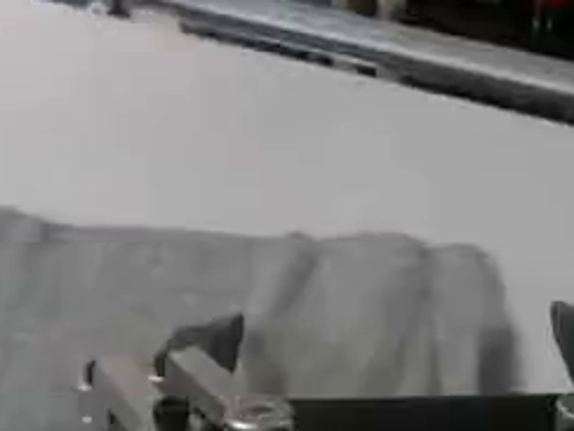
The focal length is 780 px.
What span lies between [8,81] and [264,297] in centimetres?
17.2

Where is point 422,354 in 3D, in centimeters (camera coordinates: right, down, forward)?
(4.0, 4.0, 22.6)

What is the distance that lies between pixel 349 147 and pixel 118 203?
0.285 ft

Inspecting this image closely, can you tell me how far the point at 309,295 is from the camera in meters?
0.246

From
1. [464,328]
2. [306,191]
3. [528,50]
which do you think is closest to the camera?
[464,328]

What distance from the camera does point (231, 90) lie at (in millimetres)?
332

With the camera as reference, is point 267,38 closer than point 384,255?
No

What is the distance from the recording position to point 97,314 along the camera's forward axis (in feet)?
0.808

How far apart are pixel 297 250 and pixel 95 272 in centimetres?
6.5

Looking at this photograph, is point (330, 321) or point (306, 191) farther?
point (306, 191)

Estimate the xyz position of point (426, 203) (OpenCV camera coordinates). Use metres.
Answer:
(0.050, -0.004, 0.273)

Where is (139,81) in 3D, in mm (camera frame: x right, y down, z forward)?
(-62, -58, 340)

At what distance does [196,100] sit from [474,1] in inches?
33.47

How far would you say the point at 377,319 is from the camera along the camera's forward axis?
0.775 ft

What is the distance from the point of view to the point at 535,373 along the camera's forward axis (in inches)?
8.56

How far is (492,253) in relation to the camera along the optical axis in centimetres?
25.3

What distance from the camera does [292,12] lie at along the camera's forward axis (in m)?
1.160

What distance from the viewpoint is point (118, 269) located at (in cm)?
25.9

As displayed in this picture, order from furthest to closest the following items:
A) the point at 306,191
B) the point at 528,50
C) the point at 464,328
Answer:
the point at 528,50
the point at 306,191
the point at 464,328

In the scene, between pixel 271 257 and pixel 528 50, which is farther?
pixel 528 50

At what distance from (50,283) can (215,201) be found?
6.0 cm

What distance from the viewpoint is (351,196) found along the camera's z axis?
27.9 cm

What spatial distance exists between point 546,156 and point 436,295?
0.277ft
